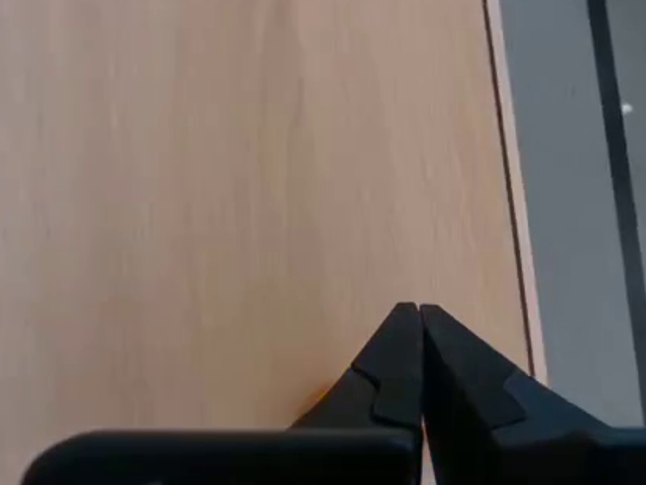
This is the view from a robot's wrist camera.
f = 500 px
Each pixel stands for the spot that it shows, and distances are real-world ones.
Input: Tell me the distance between point (50, 417) and point (236, 80). No need to be exact.
Output: 106 mm
Input: Looking at this photo, what's the depth of point (50, 417)? No need to be exact.
Output: Approximately 139 mm.
Input: How far off is point (457, 310) from whoever took this picture? No need to be exact.
Output: Estimated at 171 mm.
Input: What is the depth value of point (193, 299)? No need to be exact.
Output: Its depth is about 149 mm.
Input: Estimate the real-world distance between point (193, 299) and point (587, 185). No need to be exact.
Output: Around 1315 mm, point to point.
